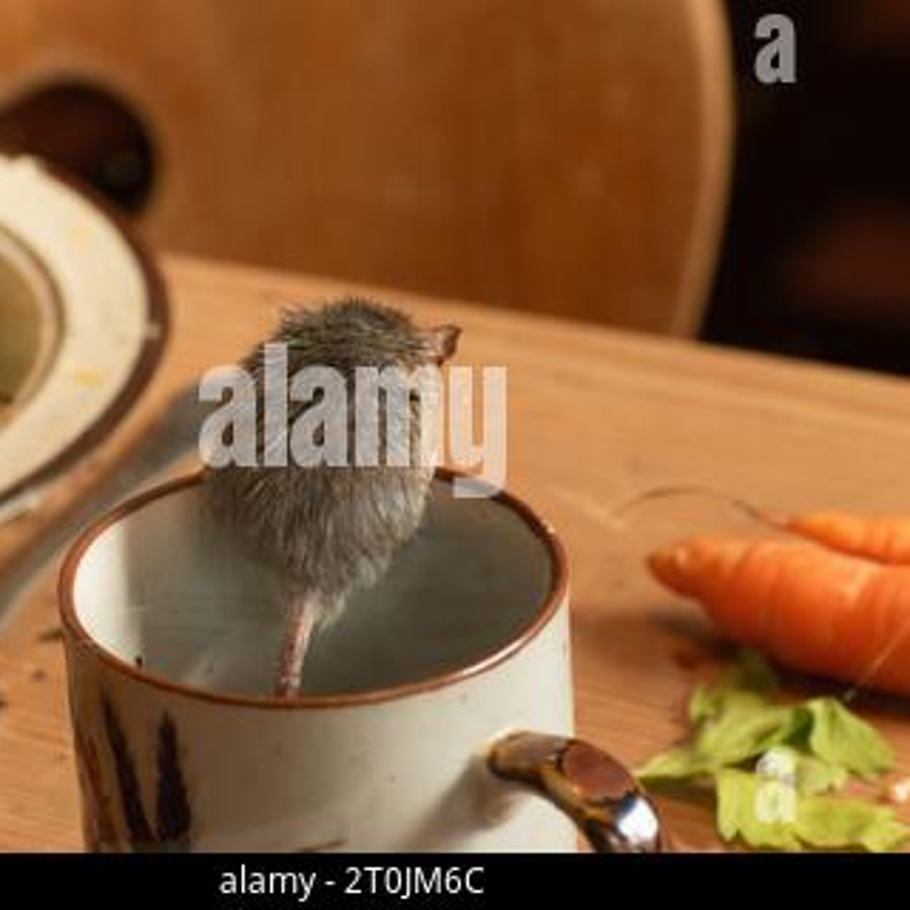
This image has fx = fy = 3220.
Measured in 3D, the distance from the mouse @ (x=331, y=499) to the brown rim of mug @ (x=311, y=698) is 3.4 cm.
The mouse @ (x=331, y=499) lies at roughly 53.4 cm from the camera.
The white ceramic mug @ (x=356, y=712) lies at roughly 52.1 cm from the camera.
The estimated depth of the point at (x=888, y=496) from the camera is 76.3 cm.
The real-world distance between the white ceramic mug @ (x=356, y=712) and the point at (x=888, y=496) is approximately 27.4 cm.
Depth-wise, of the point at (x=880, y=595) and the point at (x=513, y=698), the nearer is the point at (x=513, y=698).
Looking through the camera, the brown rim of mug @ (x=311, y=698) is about 52.5 cm away.
